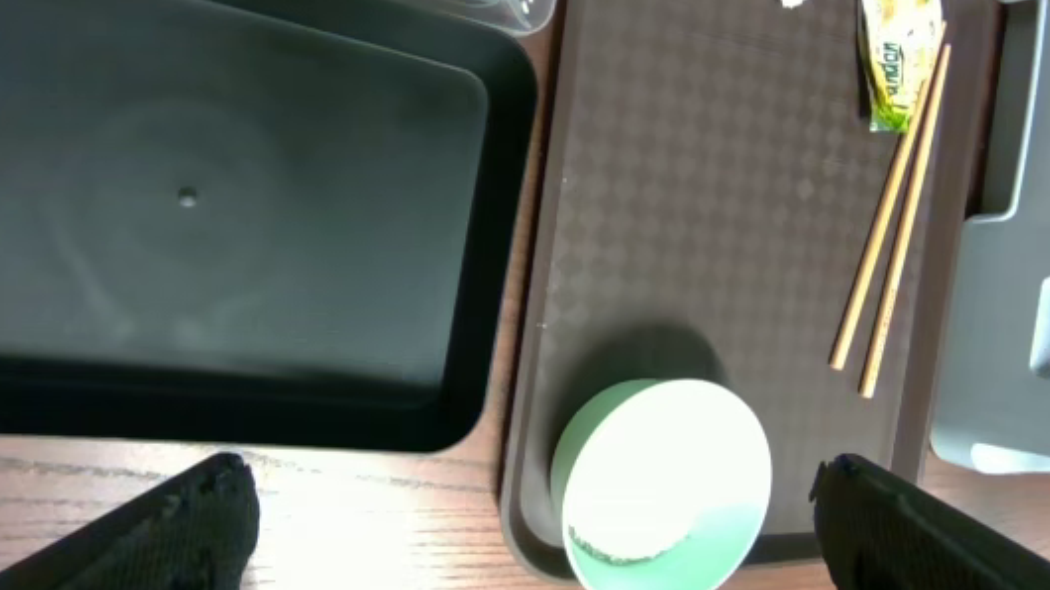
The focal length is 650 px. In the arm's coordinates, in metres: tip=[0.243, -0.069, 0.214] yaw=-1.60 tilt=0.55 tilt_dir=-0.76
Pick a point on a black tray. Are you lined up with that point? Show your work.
Black tray: pixel (214, 141)
Where the gripper would land: (351, 308)
Gap right in the image ≈ -0.056 m
Gap up in the image ≈ 0.073 m
Image right, in the arm's axes = (cos(yaw), sin(yaw)) = (cos(-1.60), sin(-1.60)) = (-0.029, -1.000)
Image up, in the arm's axes = (-sin(yaw), cos(yaw)) = (1.000, -0.029)
Move = gap right * image right + gap up * image up = -0.056 * (-0.029, -1.000) + 0.073 * (1.000, -0.029) = (0.075, 0.054) m
New position = tip + move = (0.243, -0.069) + (0.075, 0.054) = (0.318, -0.015) m
Length of the move = sqrt(0.075^2 + 0.054^2) = 0.092 m
Lined up (within 0.02 m)? 0.092 >= 0.02, so no
